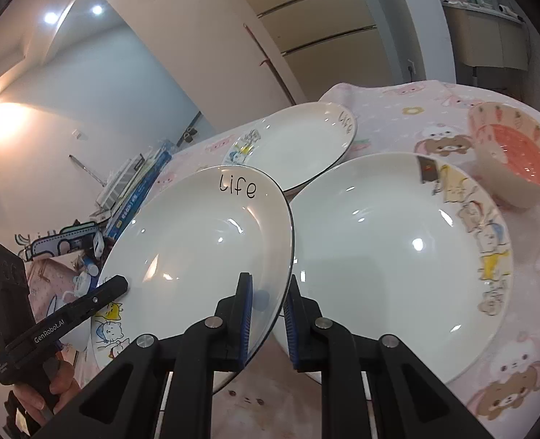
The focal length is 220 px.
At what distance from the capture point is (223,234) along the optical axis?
0.579 ft

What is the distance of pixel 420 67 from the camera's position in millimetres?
866

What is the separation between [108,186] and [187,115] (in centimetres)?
326.2

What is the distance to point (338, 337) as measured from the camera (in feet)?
0.22

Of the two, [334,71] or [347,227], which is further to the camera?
[334,71]

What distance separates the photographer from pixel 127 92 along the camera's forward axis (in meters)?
2.17

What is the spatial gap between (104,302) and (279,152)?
0.30 m

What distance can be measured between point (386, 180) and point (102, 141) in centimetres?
277.3

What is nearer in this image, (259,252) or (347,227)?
(259,252)

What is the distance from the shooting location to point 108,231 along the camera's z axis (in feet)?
1.41

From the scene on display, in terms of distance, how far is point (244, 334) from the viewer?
75 mm

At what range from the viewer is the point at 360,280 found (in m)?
0.16

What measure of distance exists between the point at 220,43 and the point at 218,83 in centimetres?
35.0

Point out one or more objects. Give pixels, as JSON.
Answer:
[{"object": "carrot-patterned bowl", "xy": [510, 158]}]

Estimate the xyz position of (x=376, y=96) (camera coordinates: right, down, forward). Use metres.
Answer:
(0.182, -0.210, 0.307)

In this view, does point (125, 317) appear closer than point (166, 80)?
Yes

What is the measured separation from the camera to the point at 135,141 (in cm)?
233.4

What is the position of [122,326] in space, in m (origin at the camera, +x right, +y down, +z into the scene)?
(-0.131, 0.096, 0.150)
